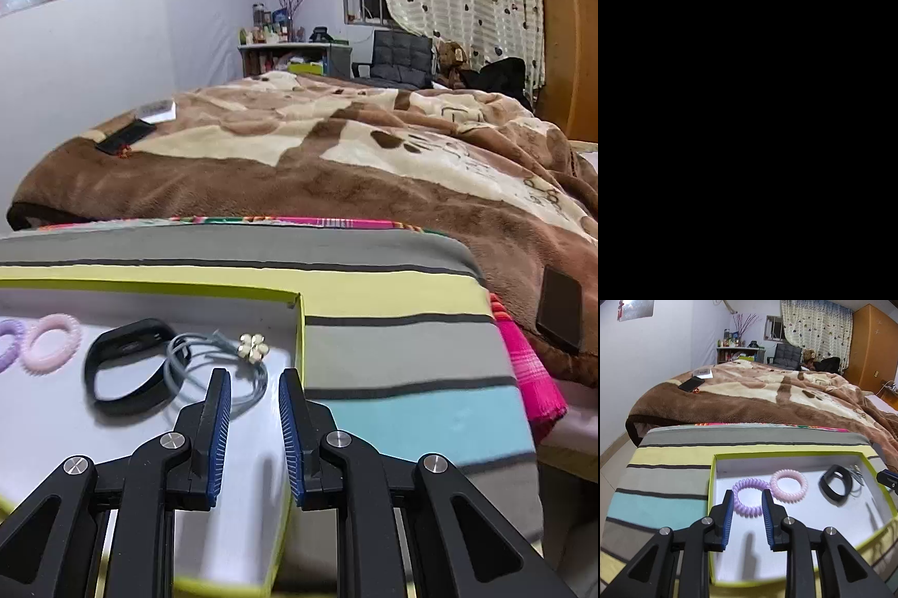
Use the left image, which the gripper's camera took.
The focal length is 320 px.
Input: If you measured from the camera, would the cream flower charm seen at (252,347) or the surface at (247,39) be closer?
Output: the cream flower charm seen at (252,347)
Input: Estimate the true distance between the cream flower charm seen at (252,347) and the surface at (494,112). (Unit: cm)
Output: 118.4 centimeters
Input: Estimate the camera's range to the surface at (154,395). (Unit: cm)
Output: 14.9 centimeters
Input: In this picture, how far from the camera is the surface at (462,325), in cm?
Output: 20.0 centimeters
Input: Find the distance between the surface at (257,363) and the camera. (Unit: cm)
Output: 17.2 centimeters
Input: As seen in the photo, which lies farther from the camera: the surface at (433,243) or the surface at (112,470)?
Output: the surface at (433,243)
